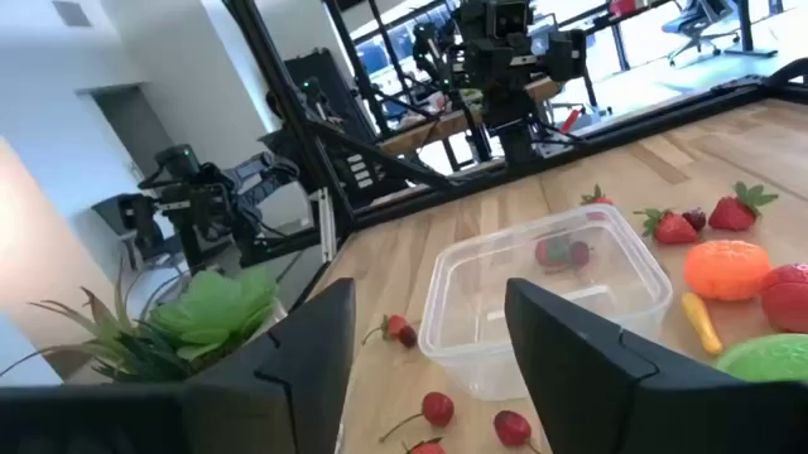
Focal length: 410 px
If I draw an arrow from the red round fruit at <784, 294> to the gripper, does it point right or left?
Left.
Where, right or left, would the produce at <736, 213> be in a left-right mirrored copy of the picture?
Left.
Are both of these false from the camera's view: 'the produce is left of the gripper' and 'the gripper is right of the produce'?
Yes.
If the red round fruit at <784, 294> were moved across to the opposite side of the gripper, which way would it go in the image, right or left?
Left.
Would a camera move just long enough to touch the produce be too short to touch the red round fruit at <784, 294>?
No.
